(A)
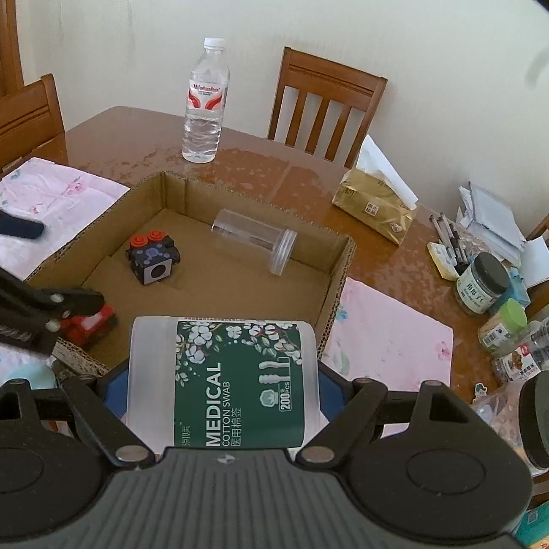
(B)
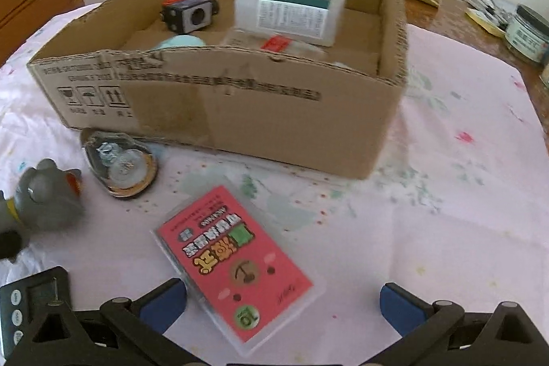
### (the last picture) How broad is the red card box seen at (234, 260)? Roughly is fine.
0.05 m.

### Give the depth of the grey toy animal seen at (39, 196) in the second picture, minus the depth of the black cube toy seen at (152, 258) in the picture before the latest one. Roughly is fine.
-0.18 m.

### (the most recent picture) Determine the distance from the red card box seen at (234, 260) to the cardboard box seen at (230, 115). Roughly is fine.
0.08 m.

